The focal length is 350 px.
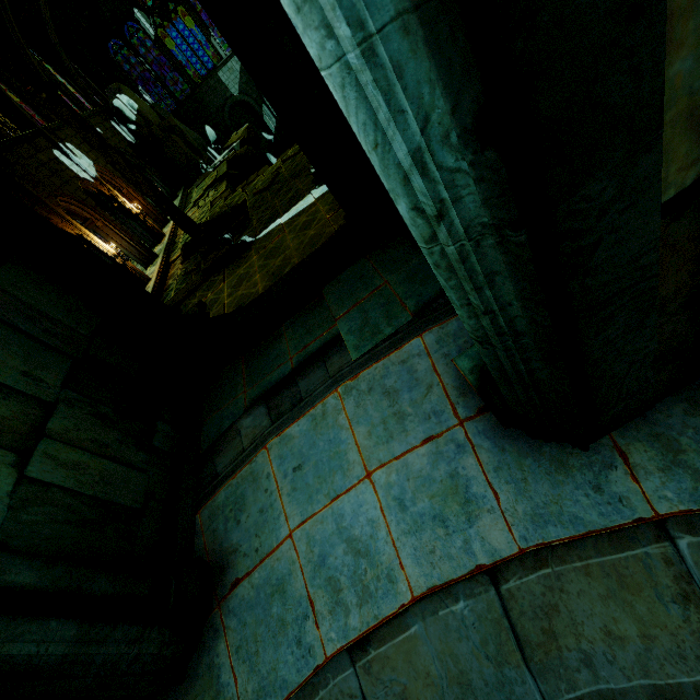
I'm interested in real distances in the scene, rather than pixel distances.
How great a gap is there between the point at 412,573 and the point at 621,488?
138 centimetres

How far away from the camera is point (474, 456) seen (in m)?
2.56

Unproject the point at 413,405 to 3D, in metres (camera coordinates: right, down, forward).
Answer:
(0.57, 0.49, 3.10)

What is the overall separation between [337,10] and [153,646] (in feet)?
12.7

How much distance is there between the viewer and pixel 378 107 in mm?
897

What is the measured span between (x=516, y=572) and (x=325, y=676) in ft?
4.72

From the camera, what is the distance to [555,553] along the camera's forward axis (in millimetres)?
2004

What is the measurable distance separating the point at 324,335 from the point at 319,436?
4.76 feet

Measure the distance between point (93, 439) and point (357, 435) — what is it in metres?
2.74

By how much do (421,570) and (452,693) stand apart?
59 centimetres

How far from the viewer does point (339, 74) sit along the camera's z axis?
0.87m

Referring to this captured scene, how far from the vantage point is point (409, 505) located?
8.60 feet

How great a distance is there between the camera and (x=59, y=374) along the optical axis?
3.73 meters

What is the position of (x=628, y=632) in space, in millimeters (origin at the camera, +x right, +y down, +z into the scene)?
(1344, 1366, 1690)

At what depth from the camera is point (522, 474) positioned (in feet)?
7.62

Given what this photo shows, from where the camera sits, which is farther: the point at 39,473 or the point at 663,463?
the point at 39,473

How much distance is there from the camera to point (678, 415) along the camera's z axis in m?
2.04

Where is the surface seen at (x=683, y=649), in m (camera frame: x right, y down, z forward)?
(1.50, 1.35, 1.58)

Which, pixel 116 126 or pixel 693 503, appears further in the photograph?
pixel 116 126

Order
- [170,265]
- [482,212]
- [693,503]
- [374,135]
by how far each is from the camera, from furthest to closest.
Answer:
[170,265]
[693,503]
[482,212]
[374,135]

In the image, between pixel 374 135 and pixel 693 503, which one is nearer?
pixel 374 135

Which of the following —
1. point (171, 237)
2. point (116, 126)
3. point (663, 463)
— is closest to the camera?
point (663, 463)

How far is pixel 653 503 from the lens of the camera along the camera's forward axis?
1.89m
